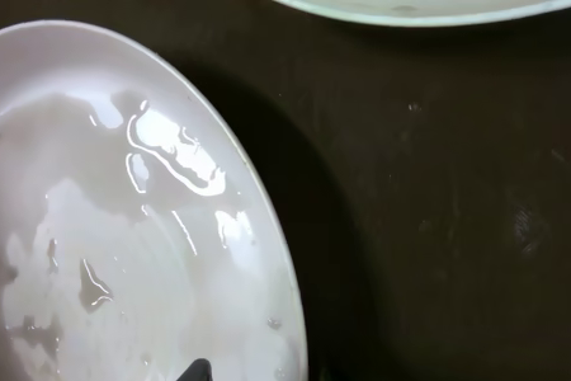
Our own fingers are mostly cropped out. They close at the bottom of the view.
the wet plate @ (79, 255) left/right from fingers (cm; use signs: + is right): -6.2
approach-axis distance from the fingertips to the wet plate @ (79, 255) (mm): 50
